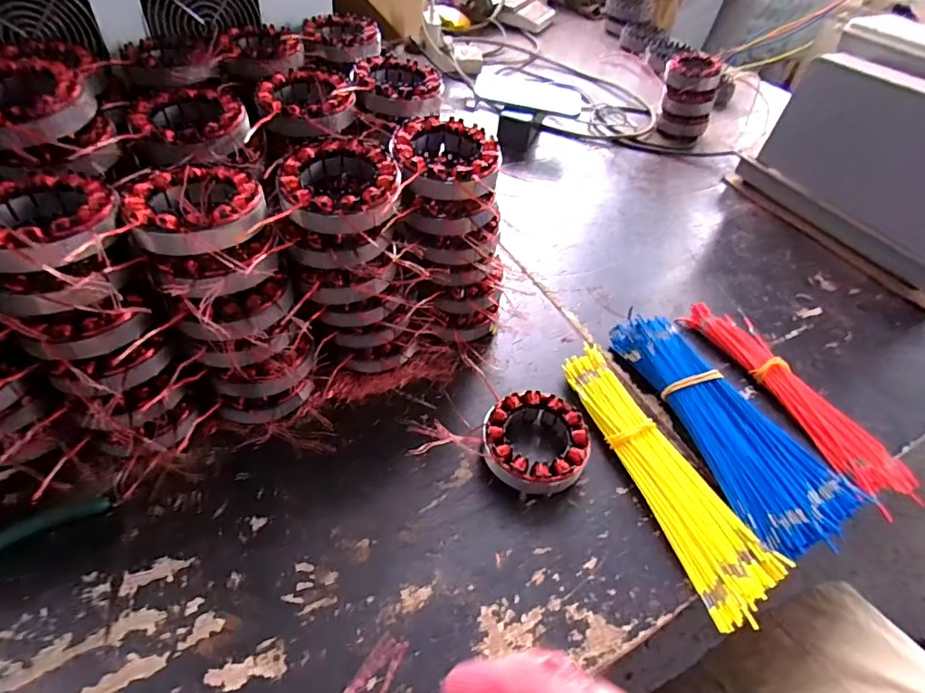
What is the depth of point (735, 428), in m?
0.448
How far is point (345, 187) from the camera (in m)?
0.357
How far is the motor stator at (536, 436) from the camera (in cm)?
43.0
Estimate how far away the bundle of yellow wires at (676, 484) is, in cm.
42.8
